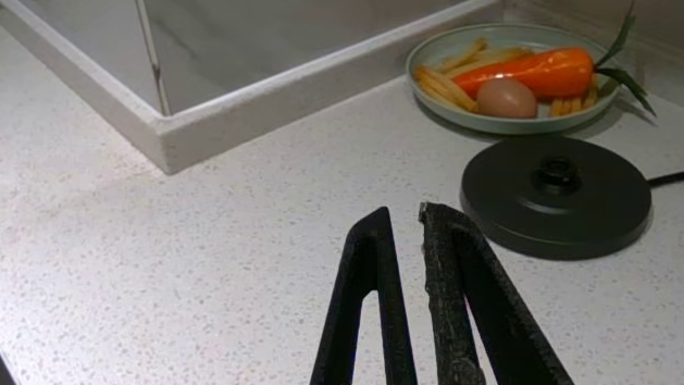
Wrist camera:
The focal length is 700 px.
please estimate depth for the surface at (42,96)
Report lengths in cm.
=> 73.3 cm
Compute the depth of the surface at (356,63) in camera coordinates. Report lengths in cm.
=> 68.6 cm
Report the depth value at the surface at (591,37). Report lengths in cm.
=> 71.5 cm
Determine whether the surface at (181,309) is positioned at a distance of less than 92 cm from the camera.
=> Yes
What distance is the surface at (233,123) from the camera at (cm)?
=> 62.5 cm
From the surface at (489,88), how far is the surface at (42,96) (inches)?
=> 17.7 in
